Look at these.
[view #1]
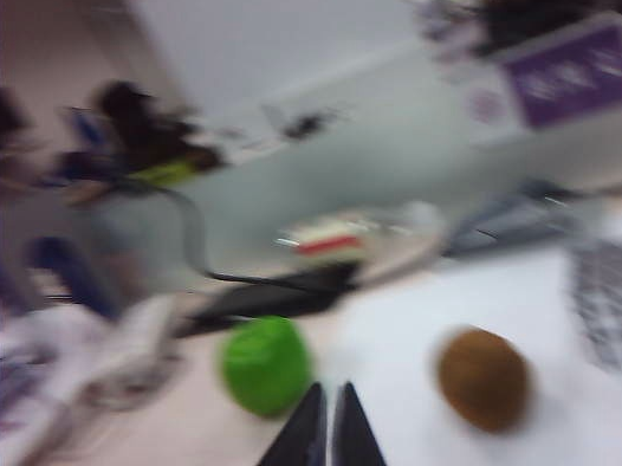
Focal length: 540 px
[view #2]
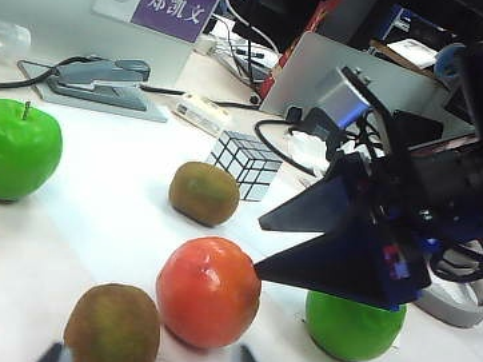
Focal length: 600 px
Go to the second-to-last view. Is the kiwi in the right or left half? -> right
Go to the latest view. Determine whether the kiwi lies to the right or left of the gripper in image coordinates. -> left
